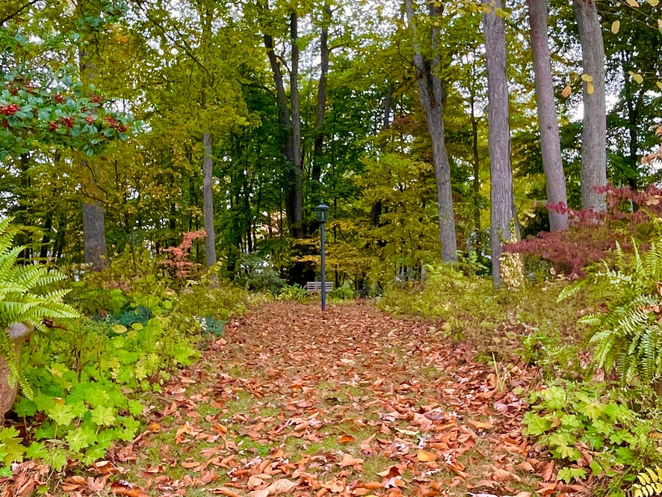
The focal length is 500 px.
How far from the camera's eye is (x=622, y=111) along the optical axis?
15216mm

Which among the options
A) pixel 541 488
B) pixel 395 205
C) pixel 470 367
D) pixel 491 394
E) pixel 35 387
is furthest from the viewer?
pixel 395 205

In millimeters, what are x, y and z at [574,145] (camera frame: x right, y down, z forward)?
(7463, -3188, 14988)

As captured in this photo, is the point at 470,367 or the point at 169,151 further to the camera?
the point at 169,151

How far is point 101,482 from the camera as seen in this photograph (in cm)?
297

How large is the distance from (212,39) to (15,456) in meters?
7.56

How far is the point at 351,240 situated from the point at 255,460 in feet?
47.4

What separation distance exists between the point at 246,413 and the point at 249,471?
3.18 feet

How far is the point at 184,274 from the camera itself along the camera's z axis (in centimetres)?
740

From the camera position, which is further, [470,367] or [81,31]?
[470,367]

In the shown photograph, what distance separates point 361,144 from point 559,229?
1117cm

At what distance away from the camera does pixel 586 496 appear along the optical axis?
2646 millimetres

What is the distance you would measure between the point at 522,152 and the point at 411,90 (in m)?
4.05

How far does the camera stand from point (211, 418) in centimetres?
404

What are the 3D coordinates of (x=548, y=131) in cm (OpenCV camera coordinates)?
(383, -207, 857)

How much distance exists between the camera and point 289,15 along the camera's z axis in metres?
16.5

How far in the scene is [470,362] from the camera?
502cm

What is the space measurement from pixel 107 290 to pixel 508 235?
20.6ft

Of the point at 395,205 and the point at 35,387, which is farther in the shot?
the point at 395,205

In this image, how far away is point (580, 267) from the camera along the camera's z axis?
5885mm

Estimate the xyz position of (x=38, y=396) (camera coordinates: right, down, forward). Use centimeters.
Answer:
(-190, 95, 330)

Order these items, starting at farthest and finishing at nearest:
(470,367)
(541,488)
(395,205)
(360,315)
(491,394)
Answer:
(395,205) > (360,315) > (470,367) > (491,394) > (541,488)

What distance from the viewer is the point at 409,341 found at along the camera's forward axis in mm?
6505
